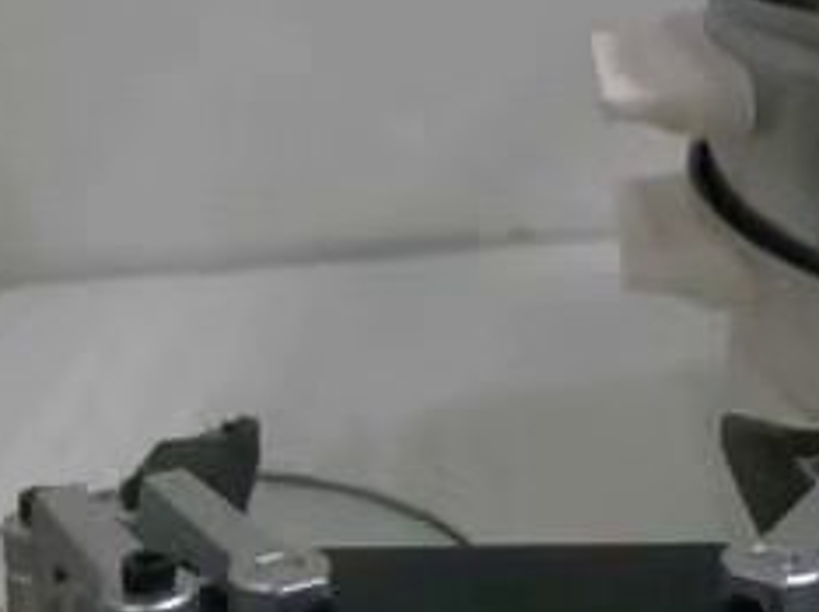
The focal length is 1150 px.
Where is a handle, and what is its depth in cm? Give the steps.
Pixel: (670, 78)
Edge pixels: (601, 88), (746, 70)
Apparent size = √((746 − 601)² + (88 − 70)²) = 146 px
Physical size ≈ 4.4 cm
Depth = focal length × physical size / apparent size = 1150 × 4.4 / 146 = 34.7 cm
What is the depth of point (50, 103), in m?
0.69
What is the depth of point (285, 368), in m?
0.59
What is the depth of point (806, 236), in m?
0.33
